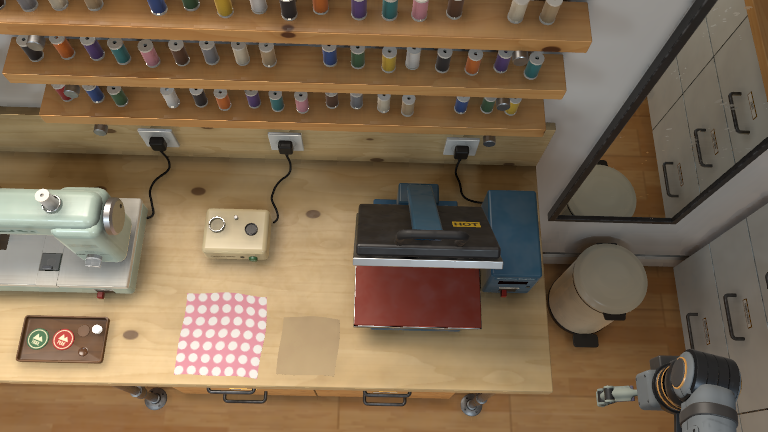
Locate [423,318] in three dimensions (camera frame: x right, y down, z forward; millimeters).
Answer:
(92, 239, 1544)

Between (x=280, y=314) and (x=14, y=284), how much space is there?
627 millimetres

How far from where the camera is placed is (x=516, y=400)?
7.966 ft

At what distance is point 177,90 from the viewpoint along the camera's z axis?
4.875 ft

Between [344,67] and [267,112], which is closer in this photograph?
[344,67]

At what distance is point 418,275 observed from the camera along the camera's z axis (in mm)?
1583

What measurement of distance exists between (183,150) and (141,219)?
21.5 cm

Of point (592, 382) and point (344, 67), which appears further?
point (592, 382)

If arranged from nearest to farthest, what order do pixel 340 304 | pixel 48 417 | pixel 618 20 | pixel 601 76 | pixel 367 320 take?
pixel 618 20 → pixel 601 76 → pixel 367 320 → pixel 340 304 → pixel 48 417

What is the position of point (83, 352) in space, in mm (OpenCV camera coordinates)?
(-713, 324, 1573)

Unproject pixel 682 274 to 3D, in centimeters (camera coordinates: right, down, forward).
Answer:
(111.7, 21.9, 248.3)

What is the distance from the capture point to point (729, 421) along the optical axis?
78.1cm

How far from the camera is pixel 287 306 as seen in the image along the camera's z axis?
1.637m

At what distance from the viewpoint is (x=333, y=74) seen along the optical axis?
4.350 feet

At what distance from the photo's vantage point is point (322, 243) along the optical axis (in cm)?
170.0

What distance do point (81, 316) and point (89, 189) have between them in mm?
345

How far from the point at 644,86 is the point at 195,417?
1.849 meters

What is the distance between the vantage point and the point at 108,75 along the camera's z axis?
1309mm

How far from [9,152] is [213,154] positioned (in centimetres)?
54.4

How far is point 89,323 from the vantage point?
1.602 m

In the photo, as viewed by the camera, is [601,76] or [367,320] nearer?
[601,76]

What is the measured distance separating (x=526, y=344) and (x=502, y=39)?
779 millimetres

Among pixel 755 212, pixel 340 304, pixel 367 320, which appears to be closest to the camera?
pixel 367 320
